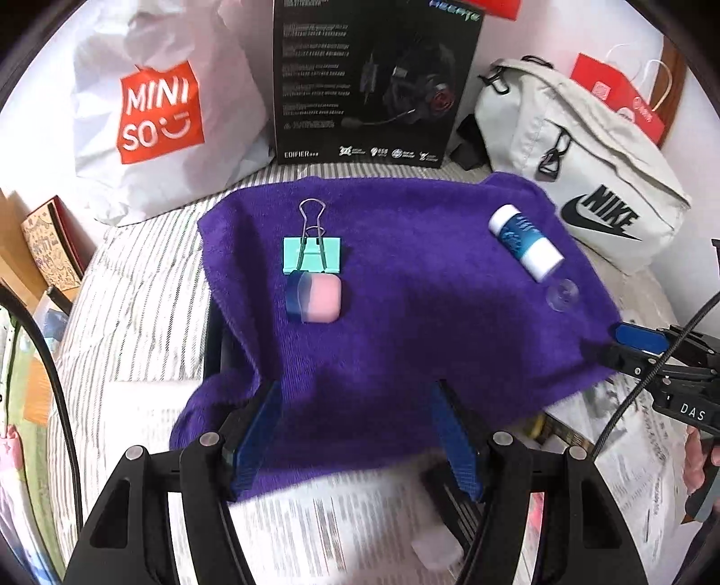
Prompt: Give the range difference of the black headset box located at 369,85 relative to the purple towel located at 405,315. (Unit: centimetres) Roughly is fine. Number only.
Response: 4

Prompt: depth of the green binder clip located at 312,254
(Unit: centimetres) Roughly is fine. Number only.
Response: 20

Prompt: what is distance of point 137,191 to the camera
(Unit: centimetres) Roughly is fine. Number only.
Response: 20

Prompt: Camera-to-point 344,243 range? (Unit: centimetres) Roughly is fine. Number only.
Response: 23

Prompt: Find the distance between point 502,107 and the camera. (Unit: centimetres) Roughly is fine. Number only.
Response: 26

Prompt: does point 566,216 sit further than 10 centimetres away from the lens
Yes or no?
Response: yes

